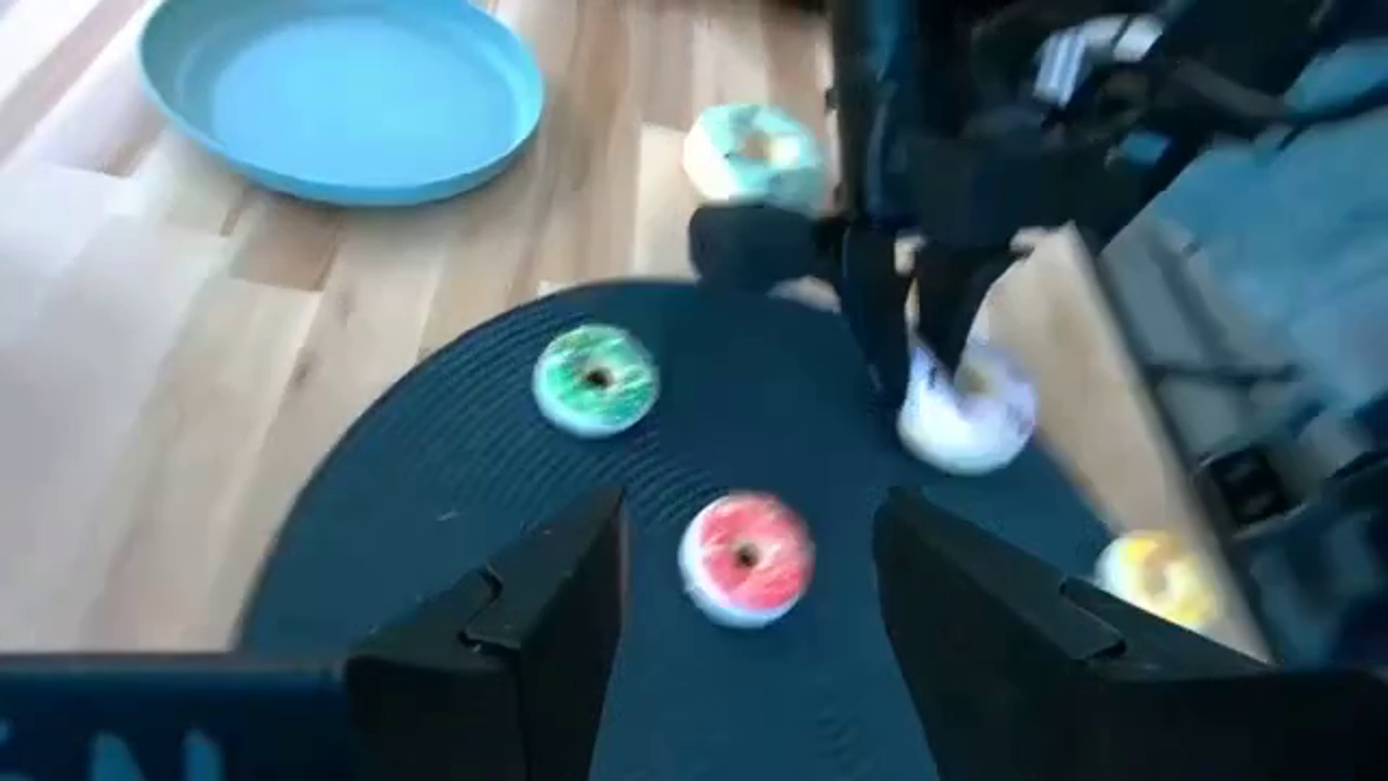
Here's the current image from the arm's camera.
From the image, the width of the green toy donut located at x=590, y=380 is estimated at 50 mm.
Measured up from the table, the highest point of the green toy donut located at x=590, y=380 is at 17 mm.
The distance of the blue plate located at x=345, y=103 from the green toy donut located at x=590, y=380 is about 213 mm.
